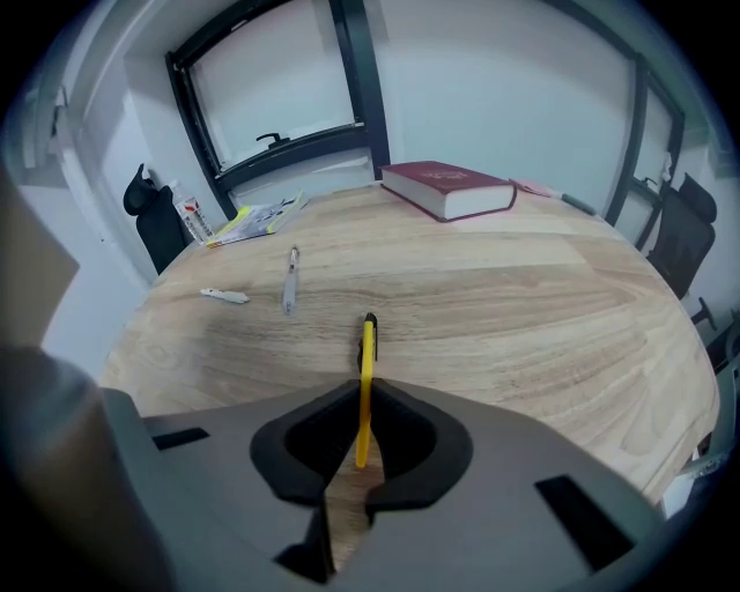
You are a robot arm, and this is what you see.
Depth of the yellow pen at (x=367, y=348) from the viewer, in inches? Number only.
4.7
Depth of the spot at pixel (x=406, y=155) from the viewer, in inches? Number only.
26.5
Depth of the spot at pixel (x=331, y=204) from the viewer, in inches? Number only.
15.5
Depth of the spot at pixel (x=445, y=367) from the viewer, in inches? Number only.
4.4
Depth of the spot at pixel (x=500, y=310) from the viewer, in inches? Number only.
5.2
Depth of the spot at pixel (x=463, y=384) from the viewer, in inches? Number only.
4.0
